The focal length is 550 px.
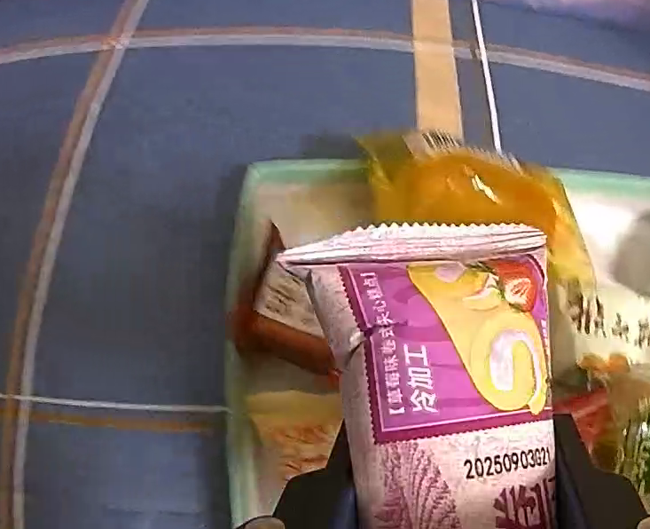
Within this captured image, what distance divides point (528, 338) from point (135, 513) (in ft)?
0.618

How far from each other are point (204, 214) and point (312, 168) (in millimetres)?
62

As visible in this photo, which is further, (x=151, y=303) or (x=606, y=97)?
(x=606, y=97)

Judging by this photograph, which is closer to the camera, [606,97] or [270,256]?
[270,256]

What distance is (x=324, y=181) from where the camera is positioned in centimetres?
25.3

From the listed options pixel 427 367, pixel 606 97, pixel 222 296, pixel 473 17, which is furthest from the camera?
pixel 473 17

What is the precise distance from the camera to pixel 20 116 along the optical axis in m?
0.298

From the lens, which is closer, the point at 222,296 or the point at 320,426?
the point at 320,426

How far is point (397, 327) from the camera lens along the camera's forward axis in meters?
0.095

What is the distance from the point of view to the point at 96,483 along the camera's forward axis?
0.211m

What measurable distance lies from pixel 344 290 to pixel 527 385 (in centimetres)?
3.8

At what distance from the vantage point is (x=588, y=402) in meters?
0.201

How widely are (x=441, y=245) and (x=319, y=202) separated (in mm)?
159

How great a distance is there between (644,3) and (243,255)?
1.162ft

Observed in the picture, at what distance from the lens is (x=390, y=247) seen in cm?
10.4

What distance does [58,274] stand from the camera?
253mm

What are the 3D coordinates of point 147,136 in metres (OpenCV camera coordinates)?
(-0.102, -0.071, 0.290)

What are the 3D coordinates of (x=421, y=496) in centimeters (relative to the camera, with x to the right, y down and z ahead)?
(1.5, 3.9, 8.6)

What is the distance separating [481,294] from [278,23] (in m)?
0.293

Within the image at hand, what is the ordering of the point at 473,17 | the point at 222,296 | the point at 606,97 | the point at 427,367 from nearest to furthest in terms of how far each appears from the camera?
1. the point at 427,367
2. the point at 222,296
3. the point at 606,97
4. the point at 473,17

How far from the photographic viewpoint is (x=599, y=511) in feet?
0.240

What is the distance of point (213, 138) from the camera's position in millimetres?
290

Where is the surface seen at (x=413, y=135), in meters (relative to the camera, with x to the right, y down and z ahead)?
(0.036, -0.054, 0.223)
